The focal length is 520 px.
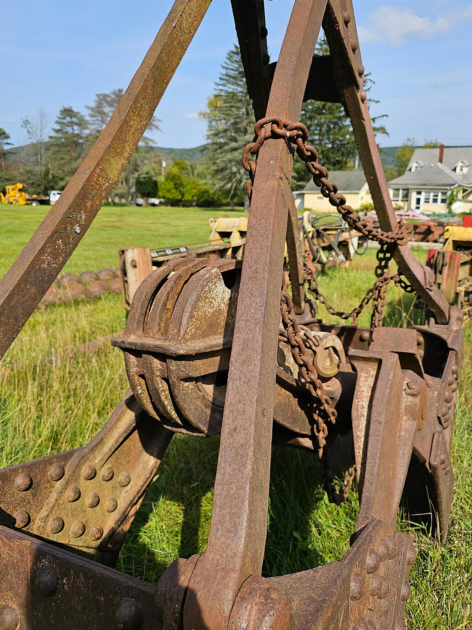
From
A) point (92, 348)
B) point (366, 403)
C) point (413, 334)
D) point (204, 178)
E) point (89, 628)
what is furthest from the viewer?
point (204, 178)

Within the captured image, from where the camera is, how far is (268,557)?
8.49 ft

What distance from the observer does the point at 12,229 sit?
1917cm

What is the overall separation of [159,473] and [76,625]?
207 cm

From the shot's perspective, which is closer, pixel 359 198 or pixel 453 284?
pixel 453 284

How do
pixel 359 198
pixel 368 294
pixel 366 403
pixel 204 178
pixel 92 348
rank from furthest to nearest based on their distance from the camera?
pixel 204 178
pixel 359 198
pixel 92 348
pixel 368 294
pixel 366 403

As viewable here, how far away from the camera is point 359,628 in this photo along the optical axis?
3.93 ft

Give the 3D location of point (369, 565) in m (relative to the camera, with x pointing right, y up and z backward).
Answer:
(0.33, -0.62, -1.26)

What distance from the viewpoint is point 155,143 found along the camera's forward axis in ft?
195

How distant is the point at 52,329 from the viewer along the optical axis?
6.05 meters

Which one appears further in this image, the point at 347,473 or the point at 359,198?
the point at 359,198

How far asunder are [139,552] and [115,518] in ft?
2.17

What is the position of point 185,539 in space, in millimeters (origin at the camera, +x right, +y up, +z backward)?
(-265, -1180, -2729)

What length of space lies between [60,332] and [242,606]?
5.31 metres

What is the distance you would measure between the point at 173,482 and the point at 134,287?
387 cm

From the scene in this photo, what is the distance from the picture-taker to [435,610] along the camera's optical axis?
83.6 inches

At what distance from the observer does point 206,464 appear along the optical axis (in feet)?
11.1

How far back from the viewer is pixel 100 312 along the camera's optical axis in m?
7.43

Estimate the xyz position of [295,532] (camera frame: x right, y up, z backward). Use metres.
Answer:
(0.31, -1.12, -2.66)

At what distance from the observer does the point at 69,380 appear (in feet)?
13.9

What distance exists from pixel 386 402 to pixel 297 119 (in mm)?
934

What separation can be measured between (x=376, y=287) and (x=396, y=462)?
1.44 m

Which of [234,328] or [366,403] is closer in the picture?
[234,328]
